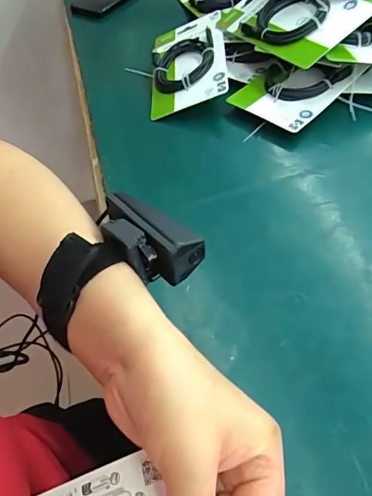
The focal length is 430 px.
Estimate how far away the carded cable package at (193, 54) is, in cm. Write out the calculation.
Edges: (219, 11), (151, 120)
True span ≈ 16.4 cm
Span in the image = sqrt((219 - 151)^2 + (120 - 11)^2) = 128 px
Depth = focal length * true span / span in the image = 430 * 16.4 / 128 = 55.1 cm
